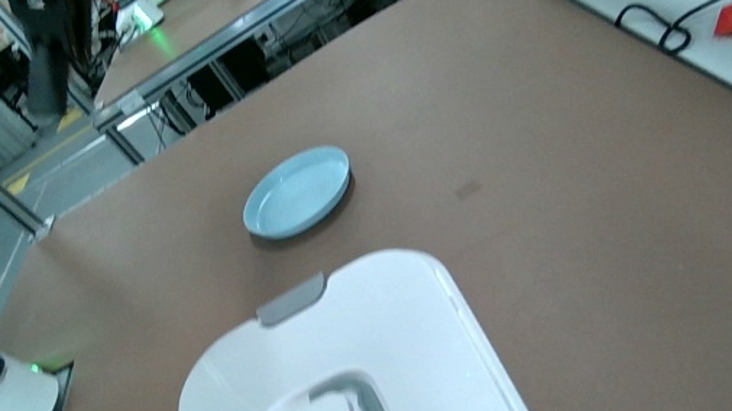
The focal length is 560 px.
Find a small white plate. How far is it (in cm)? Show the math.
Pixel: (304, 188)
Opposite edges: (247, 229), (348, 158)
Size in pixels = sqrt((348 - 247)**2 + (229 - 158)**2) = 123 px
Physical size ~ 18.0 cm
Distance from the camera = focal length * physical size / size in pixels = 560 * 18.0 / 123 = 82.0 cm
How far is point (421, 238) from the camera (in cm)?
66.6
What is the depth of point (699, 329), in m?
0.44
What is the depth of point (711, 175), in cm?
52.9
